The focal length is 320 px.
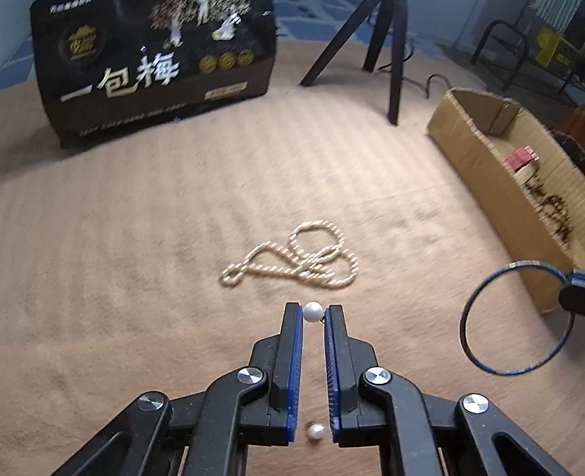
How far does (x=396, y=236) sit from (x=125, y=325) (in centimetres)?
20.9

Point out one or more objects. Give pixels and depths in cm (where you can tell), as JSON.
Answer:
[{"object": "tripod", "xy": [383, 30], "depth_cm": 34.3}, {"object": "pearl earring", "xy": [313, 311]}, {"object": "pearl necklace", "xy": [295, 263]}, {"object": "black printed bag", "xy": [155, 61], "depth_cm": 23.5}]

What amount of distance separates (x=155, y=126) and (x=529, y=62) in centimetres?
212.4

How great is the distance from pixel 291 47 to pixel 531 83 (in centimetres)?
239.0

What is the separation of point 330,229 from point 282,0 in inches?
28.02

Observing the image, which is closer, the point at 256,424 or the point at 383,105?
the point at 256,424

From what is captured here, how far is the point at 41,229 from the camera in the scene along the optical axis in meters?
0.197

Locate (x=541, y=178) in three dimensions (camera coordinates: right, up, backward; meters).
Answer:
(0.338, 0.080, -0.332)

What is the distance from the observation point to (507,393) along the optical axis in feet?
0.595

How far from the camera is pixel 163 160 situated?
25.6 cm

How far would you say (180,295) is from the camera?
0.639 feet

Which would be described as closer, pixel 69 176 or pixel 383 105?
pixel 69 176

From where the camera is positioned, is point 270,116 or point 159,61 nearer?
point 159,61

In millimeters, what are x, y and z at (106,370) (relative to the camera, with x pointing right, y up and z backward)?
(-114, -80, -158)

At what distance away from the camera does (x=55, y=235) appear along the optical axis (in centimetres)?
19.8

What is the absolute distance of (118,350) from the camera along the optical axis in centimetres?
16.6

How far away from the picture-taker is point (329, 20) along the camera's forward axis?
0.577m

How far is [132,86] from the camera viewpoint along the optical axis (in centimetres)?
23.3
